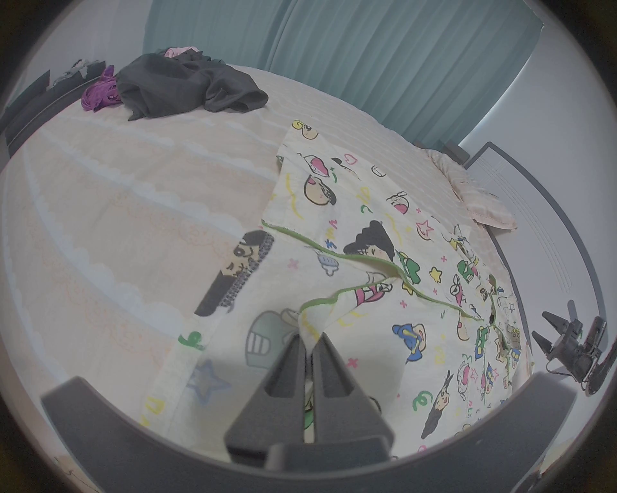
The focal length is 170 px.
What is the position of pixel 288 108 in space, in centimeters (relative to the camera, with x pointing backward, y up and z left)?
(-32.9, 33.3, 4.6)

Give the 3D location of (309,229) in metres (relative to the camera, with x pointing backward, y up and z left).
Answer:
(-0.132, 0.013, -0.002)

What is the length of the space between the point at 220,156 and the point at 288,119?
8.28 inches

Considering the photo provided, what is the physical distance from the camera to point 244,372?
0.072m

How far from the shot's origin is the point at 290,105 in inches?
14.03

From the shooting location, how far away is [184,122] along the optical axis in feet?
0.566

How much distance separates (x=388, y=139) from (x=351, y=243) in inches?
28.32

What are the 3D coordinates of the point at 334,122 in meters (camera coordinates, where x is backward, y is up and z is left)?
(-0.395, 0.347, -0.075)

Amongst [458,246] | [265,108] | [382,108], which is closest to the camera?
[458,246]

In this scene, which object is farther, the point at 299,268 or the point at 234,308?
the point at 299,268

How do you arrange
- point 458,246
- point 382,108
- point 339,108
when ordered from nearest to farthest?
1. point 458,246
2. point 339,108
3. point 382,108

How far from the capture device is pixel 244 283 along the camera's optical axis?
0.312ft

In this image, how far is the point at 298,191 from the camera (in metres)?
0.140

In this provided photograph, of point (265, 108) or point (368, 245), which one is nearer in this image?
point (368, 245)

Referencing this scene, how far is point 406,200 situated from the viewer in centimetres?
22.3

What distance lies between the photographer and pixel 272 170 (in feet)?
0.557

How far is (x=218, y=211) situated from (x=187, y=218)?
0.024 metres

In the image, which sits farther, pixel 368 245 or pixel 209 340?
pixel 368 245

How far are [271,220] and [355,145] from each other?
325mm

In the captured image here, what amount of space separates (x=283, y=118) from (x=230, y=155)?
0.631ft

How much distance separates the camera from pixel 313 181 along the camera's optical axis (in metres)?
0.150

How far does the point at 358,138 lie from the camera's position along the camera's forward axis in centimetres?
38.0

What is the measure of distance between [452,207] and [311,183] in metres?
0.587
